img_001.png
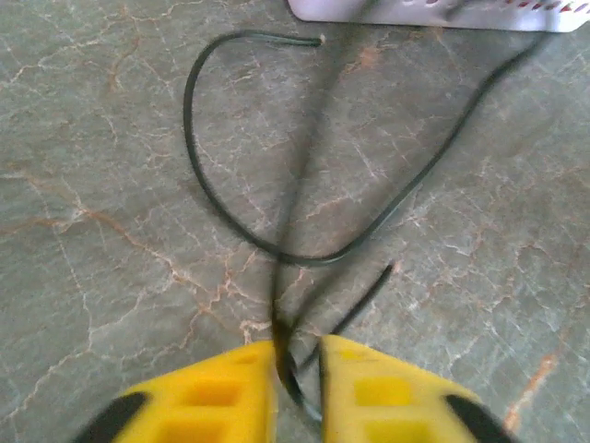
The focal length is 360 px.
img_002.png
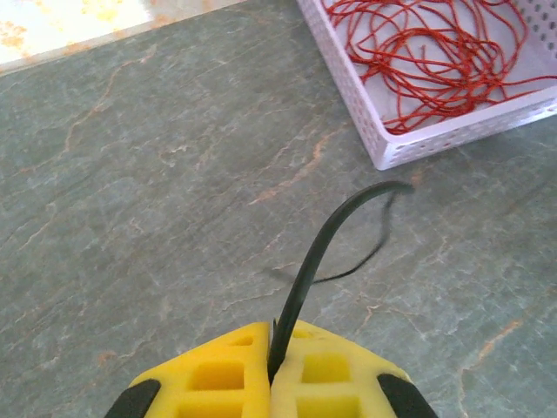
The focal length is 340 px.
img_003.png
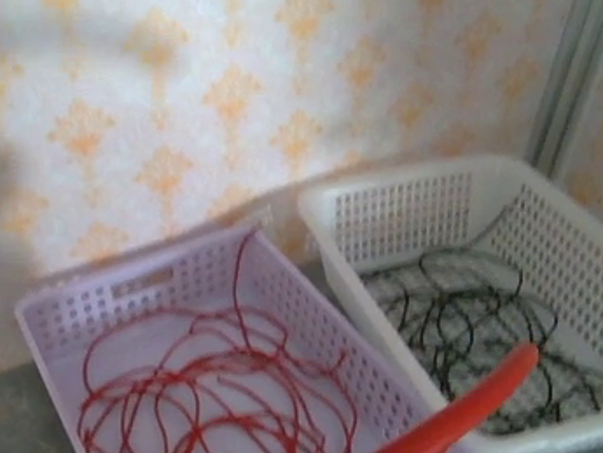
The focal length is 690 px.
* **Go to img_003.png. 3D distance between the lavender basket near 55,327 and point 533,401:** 45 cm.
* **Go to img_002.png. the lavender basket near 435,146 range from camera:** 35 cm.
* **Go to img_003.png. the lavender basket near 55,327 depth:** 63 cm.
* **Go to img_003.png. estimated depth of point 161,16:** 56 cm.
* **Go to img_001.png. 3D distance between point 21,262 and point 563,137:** 28 cm.
